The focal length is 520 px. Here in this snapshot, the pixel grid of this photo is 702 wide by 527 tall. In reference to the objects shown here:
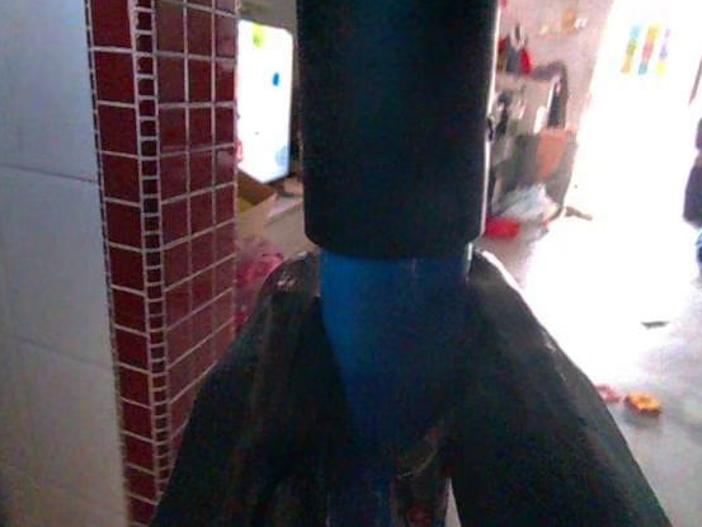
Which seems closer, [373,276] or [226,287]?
[373,276]

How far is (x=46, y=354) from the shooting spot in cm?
66.4

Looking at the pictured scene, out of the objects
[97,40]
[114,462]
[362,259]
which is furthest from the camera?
[114,462]

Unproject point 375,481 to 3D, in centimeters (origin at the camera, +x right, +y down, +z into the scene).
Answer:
(0.3, 3.2, 7.5)

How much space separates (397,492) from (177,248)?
54.4cm

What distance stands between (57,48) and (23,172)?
15.7cm

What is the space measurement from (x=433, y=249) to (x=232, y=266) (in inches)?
26.34

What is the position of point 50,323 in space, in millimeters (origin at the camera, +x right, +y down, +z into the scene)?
(-377, 74, 639)

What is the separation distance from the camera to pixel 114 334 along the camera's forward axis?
23.01 inches

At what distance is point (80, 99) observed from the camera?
0.501m

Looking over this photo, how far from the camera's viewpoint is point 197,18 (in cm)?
52.7

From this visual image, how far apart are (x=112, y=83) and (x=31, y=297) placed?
1.056ft

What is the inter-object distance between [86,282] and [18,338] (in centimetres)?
18.4

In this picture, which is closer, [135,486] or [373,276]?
[373,276]

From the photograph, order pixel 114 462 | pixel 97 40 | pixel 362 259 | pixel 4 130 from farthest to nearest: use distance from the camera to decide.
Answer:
1. pixel 114 462
2. pixel 4 130
3. pixel 97 40
4. pixel 362 259

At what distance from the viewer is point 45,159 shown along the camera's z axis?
0.550 meters

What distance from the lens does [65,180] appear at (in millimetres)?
548

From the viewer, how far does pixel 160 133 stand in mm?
510

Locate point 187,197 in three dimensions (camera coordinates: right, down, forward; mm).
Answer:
(-186, -75, 577)

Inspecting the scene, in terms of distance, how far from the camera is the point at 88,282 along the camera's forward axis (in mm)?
585

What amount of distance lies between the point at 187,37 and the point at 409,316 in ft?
1.776

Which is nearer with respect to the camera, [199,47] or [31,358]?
[199,47]

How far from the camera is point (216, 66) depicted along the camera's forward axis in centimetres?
57.9
